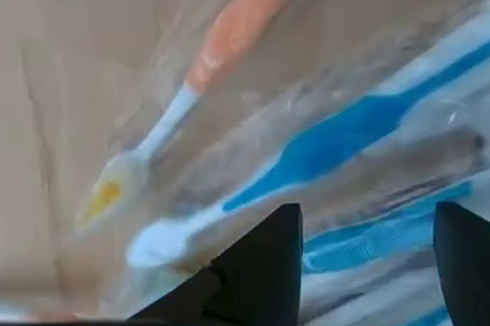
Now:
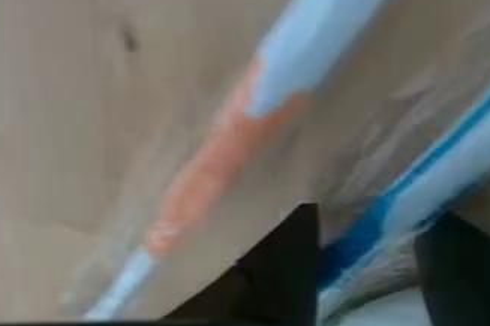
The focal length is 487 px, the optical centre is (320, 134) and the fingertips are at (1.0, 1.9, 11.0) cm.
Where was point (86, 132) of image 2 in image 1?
out of view
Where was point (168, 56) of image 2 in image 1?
out of view
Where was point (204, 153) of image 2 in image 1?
out of view
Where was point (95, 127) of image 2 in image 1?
out of view
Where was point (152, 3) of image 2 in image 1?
out of view
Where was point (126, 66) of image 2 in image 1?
out of view
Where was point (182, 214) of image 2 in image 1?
[225, 47]
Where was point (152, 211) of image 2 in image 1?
[197, 45]
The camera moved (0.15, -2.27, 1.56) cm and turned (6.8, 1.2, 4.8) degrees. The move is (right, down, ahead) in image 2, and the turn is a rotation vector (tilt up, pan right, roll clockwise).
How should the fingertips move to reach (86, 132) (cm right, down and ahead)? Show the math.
Same point in image 1: out of view, so can't triangulate
Depth by eye ~ 11.0 cm
Right of the camera = (x - centre x) * depth / focal length = (86 - 320) * 11.0 / 487 = -5.3 cm
Down from the camera = (y - centre y) * depth / focal length = (132 - 134) * 11.0 / 487 = 0.0 cm
From the fingertips = (right, down, depth) - fingertips = (-5.3, 0.0, 11.0) - (1.0, 1.9, 11.0) = (-6.3, -1.9, 0.0) cm
Is that point where the fingertips would close? no
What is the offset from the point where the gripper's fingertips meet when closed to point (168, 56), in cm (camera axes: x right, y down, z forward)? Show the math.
Same point in image 1: out of view, so can't triangulate
Depth by eye ~ 9.9 cm
Right of the camera = (x - centre x) * depth / focal length = (168 - 320) * 9.9 / 487 = -3.1 cm
Down from the camera = (y - centre y) * depth / focal length = (56 - 134) * 9.9 / 487 = -1.6 cm
From the fingertips = (right, down, depth) - fingertips = (-3.1, -1.6, 9.9) - (1.0, 1.9, 11.0) = (-4.1, -3.5, -1.1) cm
Is that point where the fingertips would close? no
